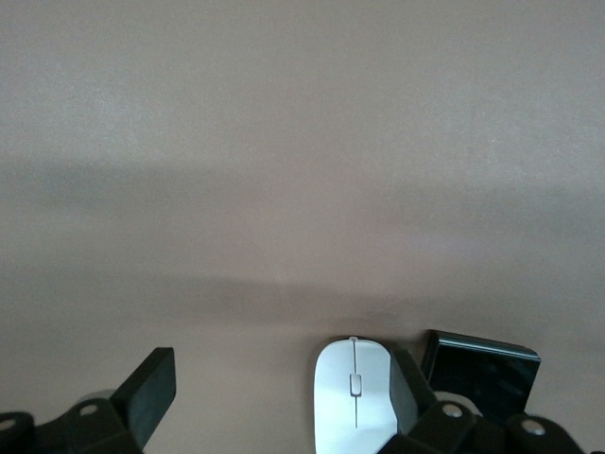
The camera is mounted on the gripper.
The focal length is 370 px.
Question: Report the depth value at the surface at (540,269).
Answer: The surface at (540,269) sits about 246 millimetres away.

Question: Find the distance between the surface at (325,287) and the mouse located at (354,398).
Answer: Roughly 76 millimetres.

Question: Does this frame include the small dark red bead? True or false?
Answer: false

